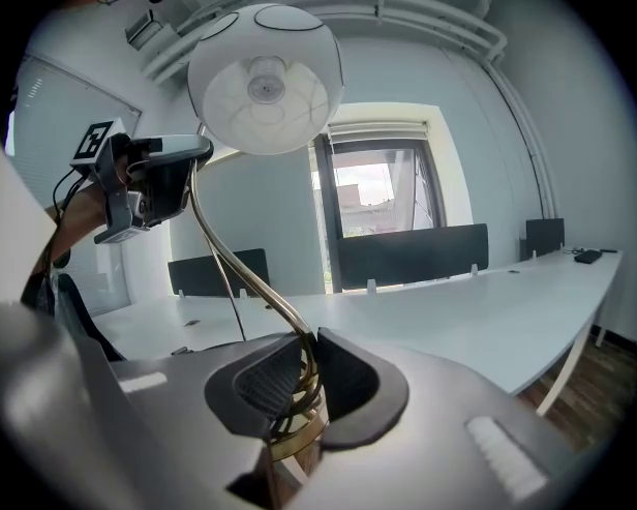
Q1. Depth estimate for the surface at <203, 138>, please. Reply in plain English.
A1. From the lens, the surface at <203, 138> is about 14.1 cm away.

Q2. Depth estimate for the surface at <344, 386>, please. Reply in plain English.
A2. From the lens, the surface at <344, 386> is about 7.2 cm away.

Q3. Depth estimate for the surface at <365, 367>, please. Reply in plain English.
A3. From the lens, the surface at <365, 367> is about 6.2 cm away.

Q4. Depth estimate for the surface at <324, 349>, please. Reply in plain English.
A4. From the lens, the surface at <324, 349> is about 9.1 cm away.

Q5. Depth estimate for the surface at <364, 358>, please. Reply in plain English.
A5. From the lens, the surface at <364, 358> is about 6.6 cm away.

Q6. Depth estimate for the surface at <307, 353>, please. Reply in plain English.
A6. From the lens, the surface at <307, 353> is about 9.6 cm away.

